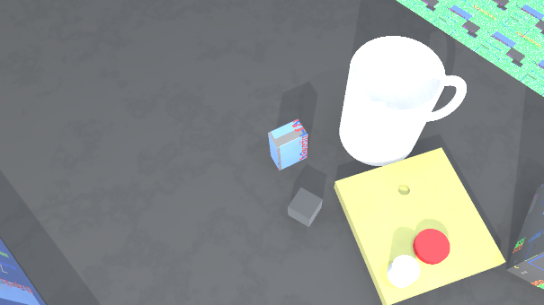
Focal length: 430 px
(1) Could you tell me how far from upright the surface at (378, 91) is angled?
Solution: 0 degrees
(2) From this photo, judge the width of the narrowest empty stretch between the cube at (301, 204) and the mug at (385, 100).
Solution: 2.9 inches
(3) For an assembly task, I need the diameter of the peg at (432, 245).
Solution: 1.3 inches
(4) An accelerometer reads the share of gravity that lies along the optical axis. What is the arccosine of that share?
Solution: 28 degrees
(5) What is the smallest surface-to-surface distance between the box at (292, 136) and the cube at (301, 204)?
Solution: 1.5 inches
